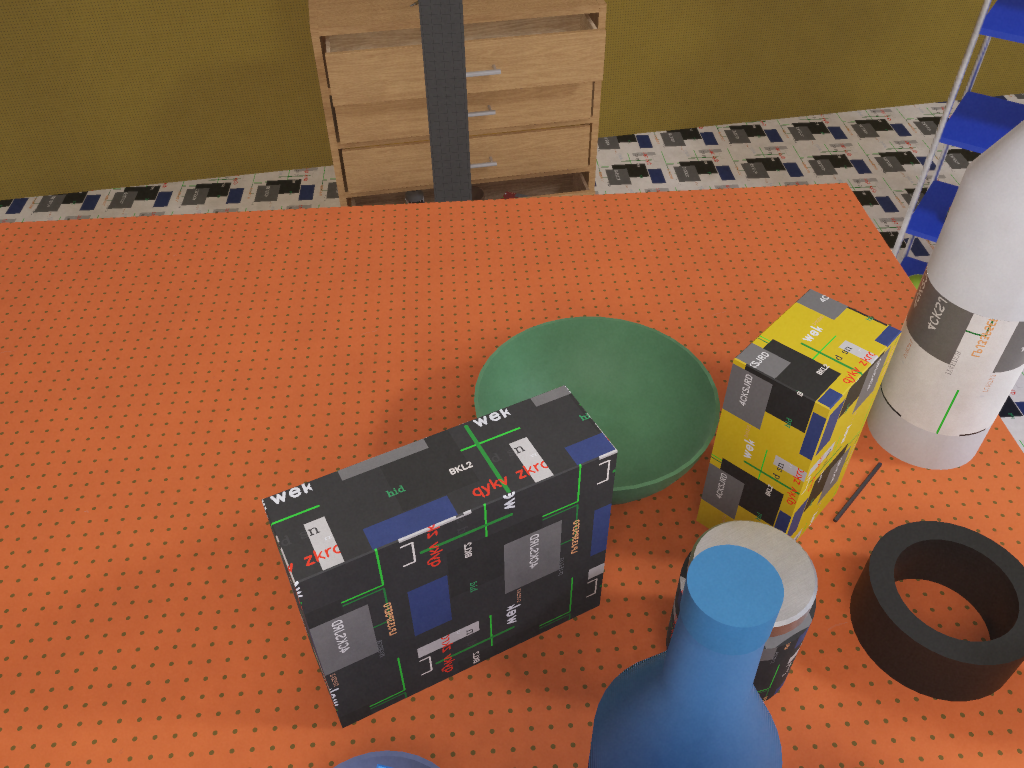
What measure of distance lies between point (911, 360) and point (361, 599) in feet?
1.46

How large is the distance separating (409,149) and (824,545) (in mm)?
1665

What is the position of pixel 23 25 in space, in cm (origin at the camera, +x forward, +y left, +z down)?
(233.1, 131.5, -96.5)

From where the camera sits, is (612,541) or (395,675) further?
(612,541)

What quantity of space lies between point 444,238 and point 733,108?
228.9cm

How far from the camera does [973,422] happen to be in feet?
2.15

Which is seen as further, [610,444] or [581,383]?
[581,383]

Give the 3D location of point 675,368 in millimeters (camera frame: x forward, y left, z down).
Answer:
(710, -134, -13)

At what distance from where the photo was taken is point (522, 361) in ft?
2.37

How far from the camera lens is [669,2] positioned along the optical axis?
262.4 cm

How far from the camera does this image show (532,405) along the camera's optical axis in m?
0.52

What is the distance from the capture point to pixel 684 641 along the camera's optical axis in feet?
0.94

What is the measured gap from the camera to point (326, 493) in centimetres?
47.0

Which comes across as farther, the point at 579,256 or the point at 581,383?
the point at 579,256

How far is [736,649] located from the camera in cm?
27.0

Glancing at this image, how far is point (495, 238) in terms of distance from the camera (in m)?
0.93

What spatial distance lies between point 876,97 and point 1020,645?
2881 millimetres
